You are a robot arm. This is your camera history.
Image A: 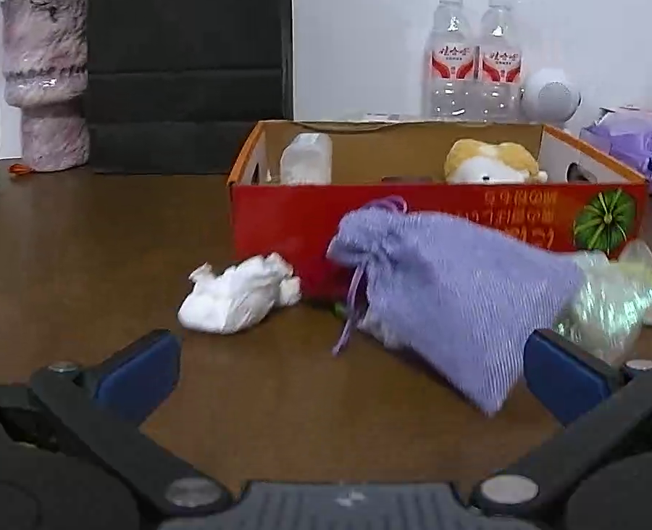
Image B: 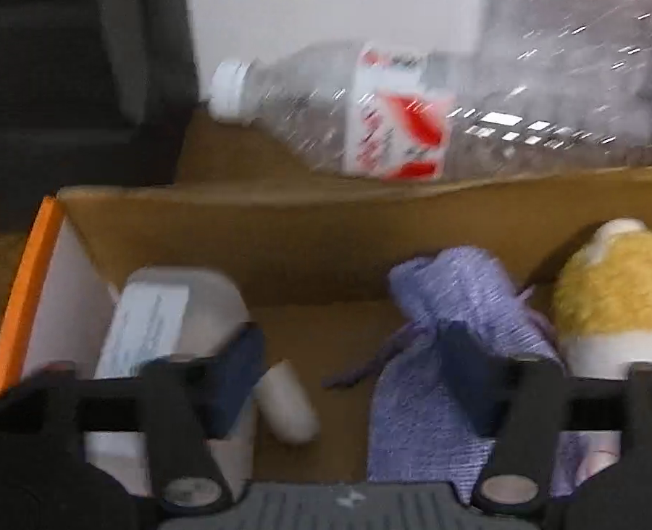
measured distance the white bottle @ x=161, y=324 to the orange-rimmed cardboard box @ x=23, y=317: 1.8 inches
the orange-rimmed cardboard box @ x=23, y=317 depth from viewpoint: 5.8 inches
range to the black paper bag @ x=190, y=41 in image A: 22.8 inches
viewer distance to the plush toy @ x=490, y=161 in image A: 19.6 inches
